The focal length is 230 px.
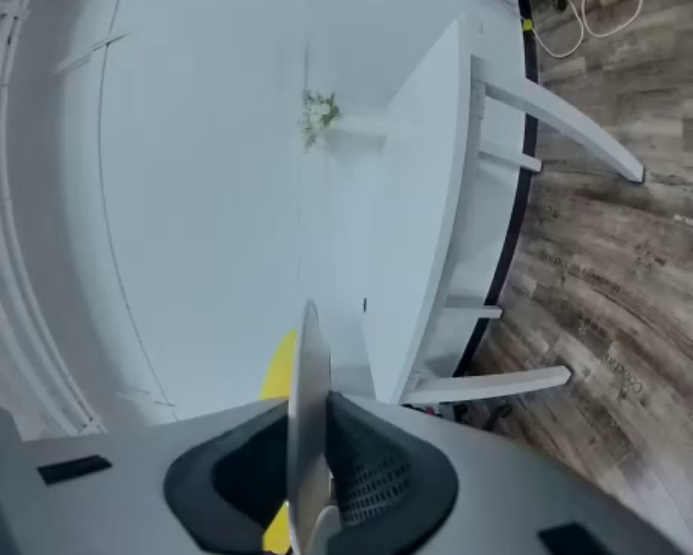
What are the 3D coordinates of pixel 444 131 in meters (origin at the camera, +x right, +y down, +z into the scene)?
(0.185, -0.267, 0.372)

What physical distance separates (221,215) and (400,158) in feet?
2.67

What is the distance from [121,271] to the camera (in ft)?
3.31

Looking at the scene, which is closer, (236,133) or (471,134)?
(471,134)

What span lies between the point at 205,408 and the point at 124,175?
175.4cm

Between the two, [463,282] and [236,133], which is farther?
[463,282]

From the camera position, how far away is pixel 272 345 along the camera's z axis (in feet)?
4.07

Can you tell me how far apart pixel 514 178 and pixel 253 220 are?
4.186 ft

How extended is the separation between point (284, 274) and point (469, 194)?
0.88 meters

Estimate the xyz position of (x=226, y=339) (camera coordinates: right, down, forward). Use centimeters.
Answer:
(-71.2, 37.0, 121.2)

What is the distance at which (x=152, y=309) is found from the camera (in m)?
1.11

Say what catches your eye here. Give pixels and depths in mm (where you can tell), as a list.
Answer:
- plate (311, 412)
- table (426, 200): 457 mm

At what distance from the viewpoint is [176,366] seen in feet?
4.22

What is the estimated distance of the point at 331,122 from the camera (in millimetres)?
732

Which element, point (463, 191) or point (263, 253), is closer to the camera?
point (463, 191)

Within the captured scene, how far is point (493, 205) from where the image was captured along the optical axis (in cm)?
101.9

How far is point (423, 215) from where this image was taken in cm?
47.0

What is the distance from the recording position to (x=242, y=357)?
1.27m
